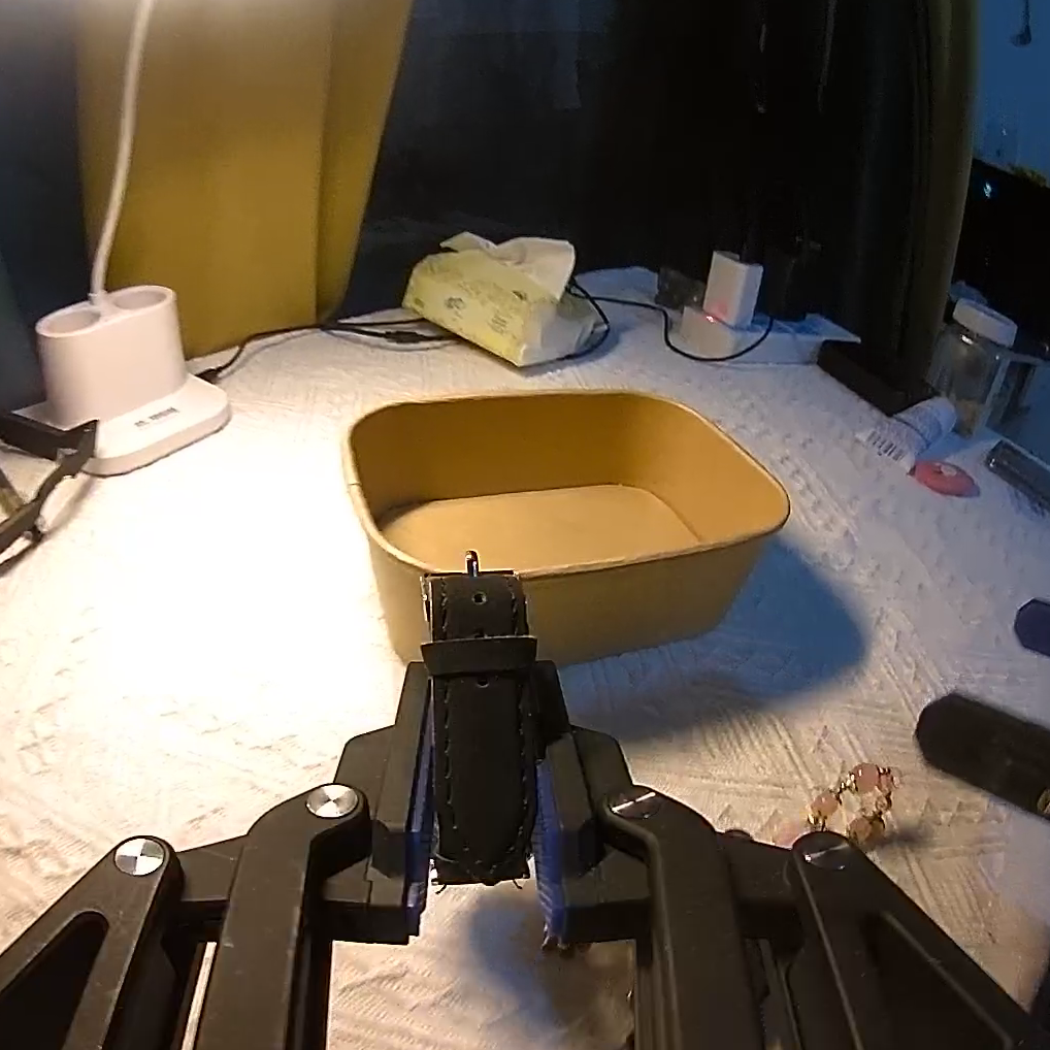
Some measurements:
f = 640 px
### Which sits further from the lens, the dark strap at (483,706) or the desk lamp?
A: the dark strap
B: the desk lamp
B

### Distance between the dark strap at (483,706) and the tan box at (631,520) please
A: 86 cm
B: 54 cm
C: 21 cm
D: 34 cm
C

